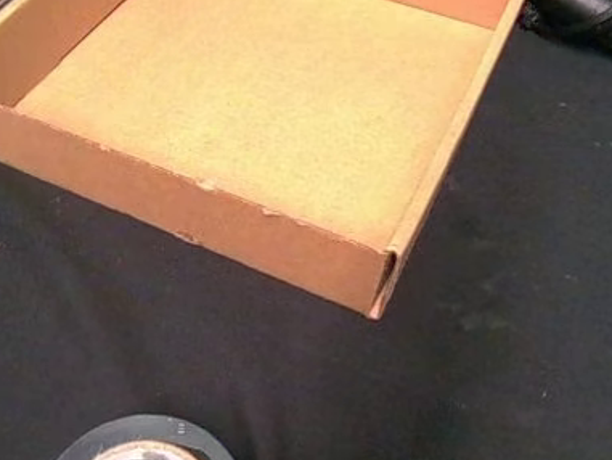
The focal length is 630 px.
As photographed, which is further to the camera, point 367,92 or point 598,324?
point 367,92

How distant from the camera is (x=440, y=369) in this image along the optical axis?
0.221 m

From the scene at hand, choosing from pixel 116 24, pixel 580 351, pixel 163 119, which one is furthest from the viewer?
pixel 116 24

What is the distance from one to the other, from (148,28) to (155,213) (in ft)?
0.448

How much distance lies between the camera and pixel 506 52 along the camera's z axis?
13.44 inches

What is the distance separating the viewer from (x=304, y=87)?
0.312 meters

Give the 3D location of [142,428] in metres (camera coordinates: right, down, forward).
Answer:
(-0.051, 0.061, 0.188)

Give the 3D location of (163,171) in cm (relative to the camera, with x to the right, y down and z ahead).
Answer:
(-5.1, -2.1, 22.4)

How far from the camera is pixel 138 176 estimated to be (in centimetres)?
23.2

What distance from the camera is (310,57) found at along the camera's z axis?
12.91 inches

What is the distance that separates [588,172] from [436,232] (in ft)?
0.262

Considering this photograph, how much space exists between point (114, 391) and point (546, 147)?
21.5 centimetres

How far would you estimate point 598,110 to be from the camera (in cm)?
31.6

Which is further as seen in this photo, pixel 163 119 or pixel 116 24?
pixel 116 24

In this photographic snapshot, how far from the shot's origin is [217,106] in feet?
0.987

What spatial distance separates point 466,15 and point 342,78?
0.083 meters

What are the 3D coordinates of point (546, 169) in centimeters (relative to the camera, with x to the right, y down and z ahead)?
(10.5, -2.6, 28.7)

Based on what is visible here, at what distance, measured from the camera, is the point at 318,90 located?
311 millimetres

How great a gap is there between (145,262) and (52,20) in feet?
0.458

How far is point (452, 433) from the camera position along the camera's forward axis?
20.6 centimetres

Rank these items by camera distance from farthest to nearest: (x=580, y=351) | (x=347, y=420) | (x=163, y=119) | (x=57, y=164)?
(x=163, y=119), (x=57, y=164), (x=580, y=351), (x=347, y=420)

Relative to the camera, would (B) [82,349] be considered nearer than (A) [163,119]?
Yes
